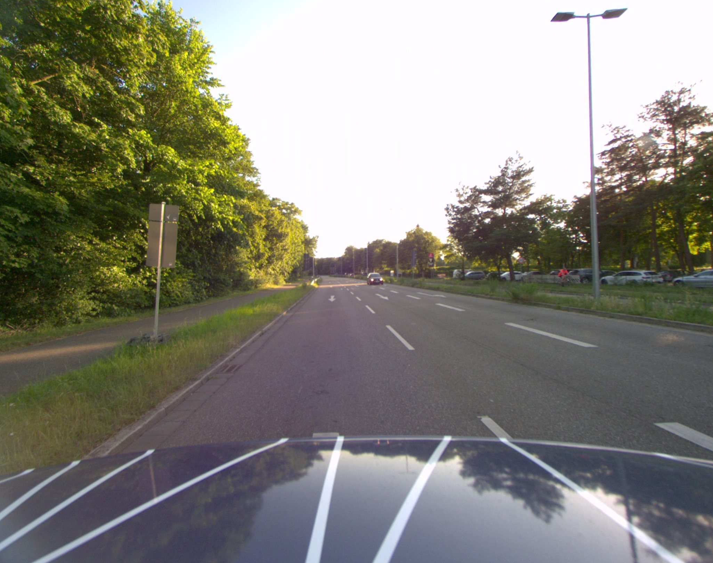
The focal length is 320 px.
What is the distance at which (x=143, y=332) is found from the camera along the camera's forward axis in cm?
862

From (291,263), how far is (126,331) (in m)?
41.8

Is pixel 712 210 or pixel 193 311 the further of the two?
pixel 712 210

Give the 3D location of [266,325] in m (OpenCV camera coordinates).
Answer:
(-2.90, 1.39, 9.93)

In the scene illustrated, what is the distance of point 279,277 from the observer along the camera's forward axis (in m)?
46.0

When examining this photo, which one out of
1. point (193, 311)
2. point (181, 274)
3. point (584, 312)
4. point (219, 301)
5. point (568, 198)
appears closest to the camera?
point (584, 312)

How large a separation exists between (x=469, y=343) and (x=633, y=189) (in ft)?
146

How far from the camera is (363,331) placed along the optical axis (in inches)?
361

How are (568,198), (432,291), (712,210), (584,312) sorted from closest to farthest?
1. (584,312)
2. (432,291)
3. (712,210)
4. (568,198)

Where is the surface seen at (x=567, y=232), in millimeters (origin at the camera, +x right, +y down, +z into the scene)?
(31633, -7431, 49433)

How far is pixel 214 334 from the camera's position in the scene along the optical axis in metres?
7.66

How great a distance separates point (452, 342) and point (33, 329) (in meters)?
11.4

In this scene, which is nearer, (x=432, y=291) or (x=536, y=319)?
(x=536, y=319)

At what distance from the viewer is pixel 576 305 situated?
38.3ft

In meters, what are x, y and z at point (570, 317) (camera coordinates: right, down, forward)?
(6.87, 1.16, 10.60)

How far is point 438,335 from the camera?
827 centimetres

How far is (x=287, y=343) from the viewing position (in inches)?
311

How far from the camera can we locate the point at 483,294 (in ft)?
60.4

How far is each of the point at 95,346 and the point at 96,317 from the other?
14.5ft

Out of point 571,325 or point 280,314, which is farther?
point 280,314

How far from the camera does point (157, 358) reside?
5.71 meters

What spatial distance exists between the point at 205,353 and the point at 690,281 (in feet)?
109

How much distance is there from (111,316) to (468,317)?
12118 mm
